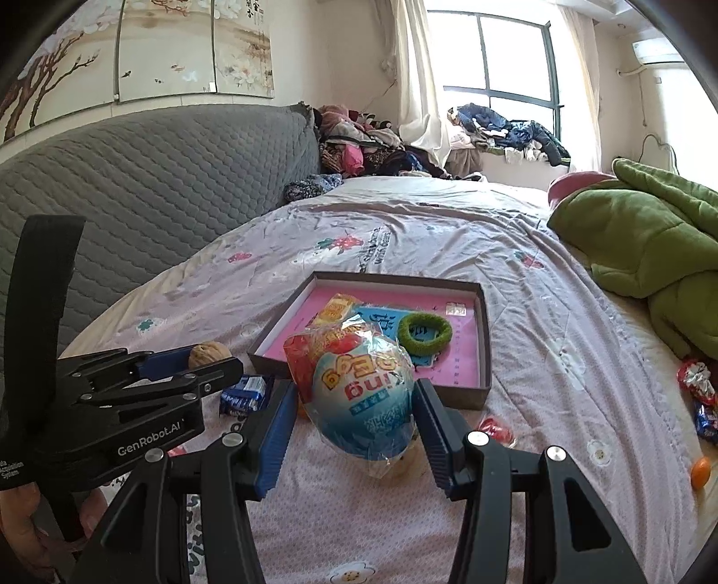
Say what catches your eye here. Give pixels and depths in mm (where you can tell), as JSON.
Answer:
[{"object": "wrapped toy egg", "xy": [359, 396], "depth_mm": 99}, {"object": "small orange", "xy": [700, 470]}, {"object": "grey headboard", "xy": [156, 188], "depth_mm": 662}]

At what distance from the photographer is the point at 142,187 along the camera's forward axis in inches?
24.02

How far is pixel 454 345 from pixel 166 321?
51.0 centimetres

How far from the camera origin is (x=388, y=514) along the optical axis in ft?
0.560

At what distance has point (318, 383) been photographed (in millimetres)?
107

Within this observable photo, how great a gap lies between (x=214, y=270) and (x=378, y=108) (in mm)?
2371

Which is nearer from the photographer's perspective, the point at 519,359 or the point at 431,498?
the point at 431,498

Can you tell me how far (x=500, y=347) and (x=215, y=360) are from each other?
33.7 cm

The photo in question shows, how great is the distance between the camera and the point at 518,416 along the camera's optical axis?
0.780ft

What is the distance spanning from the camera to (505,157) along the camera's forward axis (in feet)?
7.192

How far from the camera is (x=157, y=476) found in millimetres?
49

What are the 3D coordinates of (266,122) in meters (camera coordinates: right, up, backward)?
(-0.479, 0.906, -1.209)

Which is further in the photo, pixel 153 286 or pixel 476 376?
pixel 153 286

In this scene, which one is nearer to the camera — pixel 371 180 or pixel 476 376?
pixel 476 376

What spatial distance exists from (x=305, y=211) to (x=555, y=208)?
0.826m

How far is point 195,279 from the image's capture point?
58.6 cm

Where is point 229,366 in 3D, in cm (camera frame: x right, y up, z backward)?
(-8.2, -4.5, -15.6)

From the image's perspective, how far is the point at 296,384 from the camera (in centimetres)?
11.6
